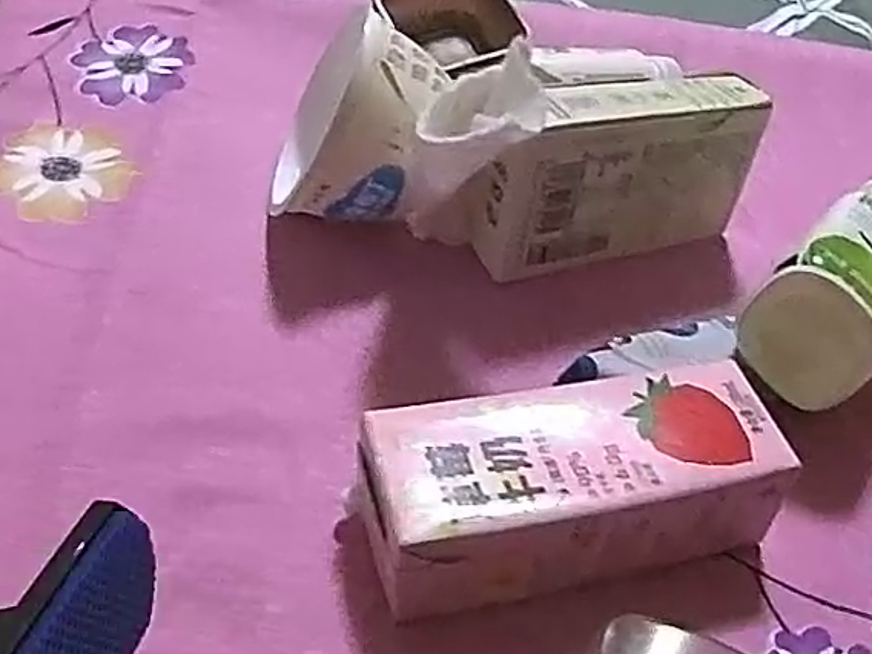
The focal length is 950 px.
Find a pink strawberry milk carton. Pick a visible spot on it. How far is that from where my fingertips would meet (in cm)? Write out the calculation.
Where the fingertips would meet: pixel (501, 509), depth ~ 13.1 cm
Pink strawberry milk carton: pixel (553, 485), depth ~ 24.7 cm
Ahead = object depth - fingertip depth = 24.7 - 13.1 = 11.6 cm
Right of the fingertips ~ 1.4 cm
Down from the fingertips ~ 2.5 cm
Distance = sqrt(ahead**2 + right**2 + down**2) = sqrt(11.6**2 + 1.4**2 + 2.5**2) = 11.9 cm
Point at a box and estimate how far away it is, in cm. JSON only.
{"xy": [637, 168], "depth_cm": 36.3}
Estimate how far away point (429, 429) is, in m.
0.26
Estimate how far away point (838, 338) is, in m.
0.30
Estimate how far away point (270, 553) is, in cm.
25.9
